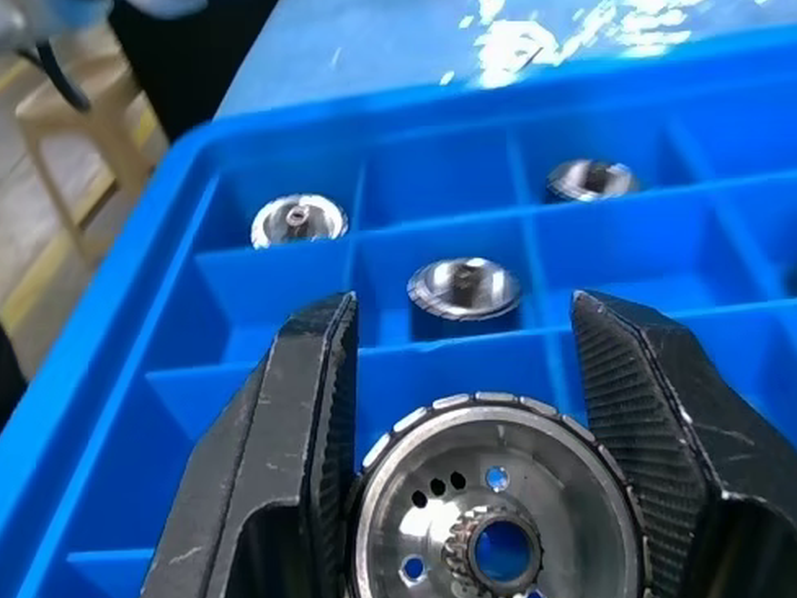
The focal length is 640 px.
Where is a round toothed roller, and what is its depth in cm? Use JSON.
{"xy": [490, 544], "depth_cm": 7.6}
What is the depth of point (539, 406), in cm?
8.4
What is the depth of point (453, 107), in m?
0.210
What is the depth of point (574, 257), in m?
0.190
